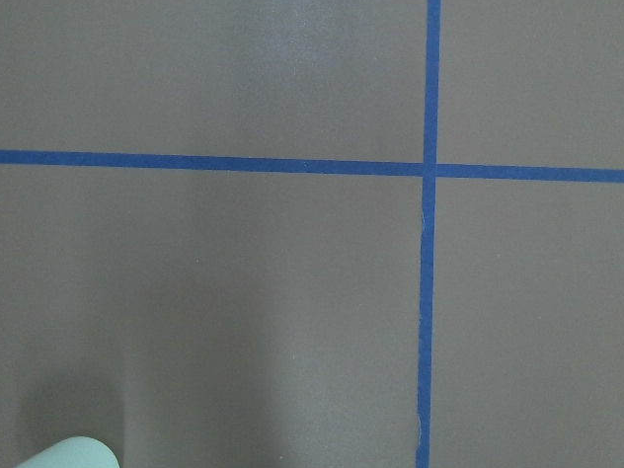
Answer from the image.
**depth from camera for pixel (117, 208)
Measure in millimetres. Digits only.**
333

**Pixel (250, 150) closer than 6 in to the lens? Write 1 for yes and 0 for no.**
0

